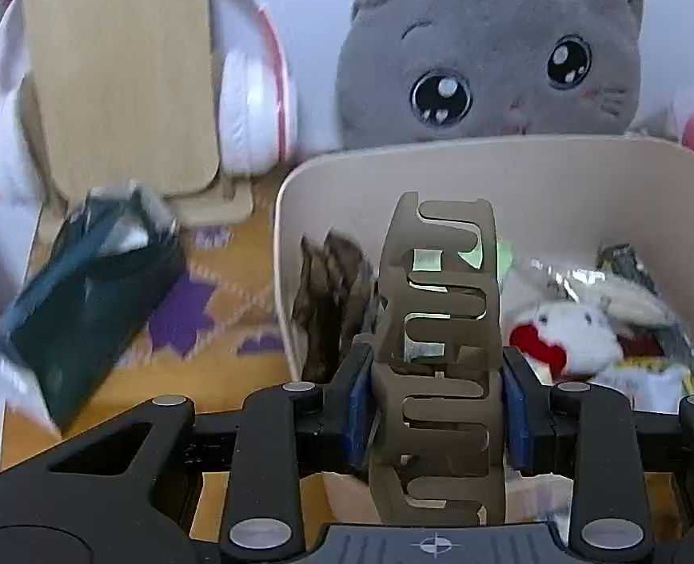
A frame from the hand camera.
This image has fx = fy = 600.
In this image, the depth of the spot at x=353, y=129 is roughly 16.9 inches.
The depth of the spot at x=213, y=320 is 15.6 inches.
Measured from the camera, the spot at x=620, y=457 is 3.0 inches away.
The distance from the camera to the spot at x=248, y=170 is 16.1 inches.
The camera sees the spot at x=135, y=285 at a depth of 14.4 inches.
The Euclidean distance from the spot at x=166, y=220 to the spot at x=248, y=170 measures 2.7 inches.
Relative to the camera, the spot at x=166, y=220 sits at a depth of 15.3 inches.
